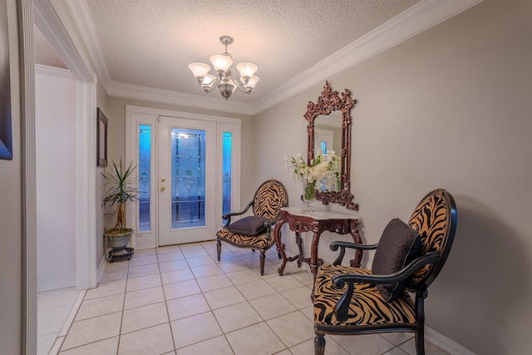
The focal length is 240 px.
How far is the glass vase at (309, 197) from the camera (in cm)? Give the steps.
Opposite edges: (309, 180), (308, 211)
Actual size ≈ 34.6 cm
Apparent size = √((309 - 308)² + (211 - 180)²) = 31 px
Distance from the camera = focal length × actual size / apparent size = 240 × 34.6 / 31 = 267.9 cm
